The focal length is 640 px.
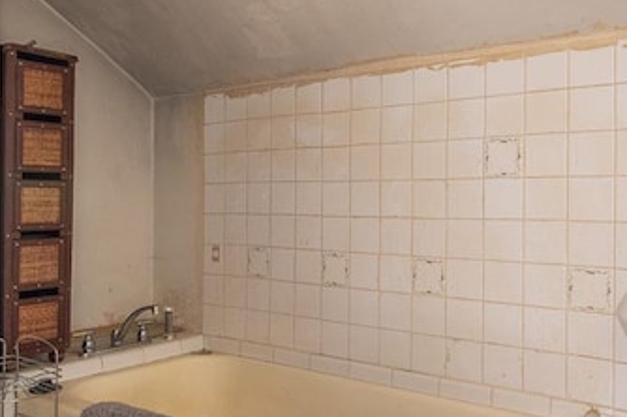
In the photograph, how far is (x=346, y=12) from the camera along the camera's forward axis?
211 cm

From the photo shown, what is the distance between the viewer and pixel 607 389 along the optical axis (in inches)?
69.7

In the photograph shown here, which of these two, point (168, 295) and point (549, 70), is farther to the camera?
point (168, 295)

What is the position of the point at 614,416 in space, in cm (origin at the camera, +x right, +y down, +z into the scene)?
(85, 58, 176)

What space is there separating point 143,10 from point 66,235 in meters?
0.90

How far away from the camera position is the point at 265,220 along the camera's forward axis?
2.62 m

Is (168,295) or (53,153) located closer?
(53,153)

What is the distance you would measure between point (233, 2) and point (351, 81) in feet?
1.64

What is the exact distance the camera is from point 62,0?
2598 mm

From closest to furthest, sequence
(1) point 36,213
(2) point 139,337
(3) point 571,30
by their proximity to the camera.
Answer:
(3) point 571,30 → (1) point 36,213 → (2) point 139,337

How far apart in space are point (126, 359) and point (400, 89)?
57.0 inches

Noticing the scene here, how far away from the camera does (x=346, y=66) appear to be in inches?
92.6

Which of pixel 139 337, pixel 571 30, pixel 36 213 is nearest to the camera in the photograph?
pixel 571 30

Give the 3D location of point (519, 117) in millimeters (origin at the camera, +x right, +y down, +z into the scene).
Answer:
(635, -281, 1935)

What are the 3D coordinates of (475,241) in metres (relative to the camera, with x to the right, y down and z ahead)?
(0.52, 0.10, 2.03)

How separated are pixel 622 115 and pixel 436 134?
59 centimetres

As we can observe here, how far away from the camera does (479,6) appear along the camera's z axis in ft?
6.18

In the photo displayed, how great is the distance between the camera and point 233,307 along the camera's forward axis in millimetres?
2720

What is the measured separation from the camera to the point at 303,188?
2485mm

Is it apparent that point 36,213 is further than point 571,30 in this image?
Yes

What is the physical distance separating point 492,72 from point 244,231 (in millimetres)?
1218

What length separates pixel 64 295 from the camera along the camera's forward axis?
2363mm

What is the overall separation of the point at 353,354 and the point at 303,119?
0.91 meters
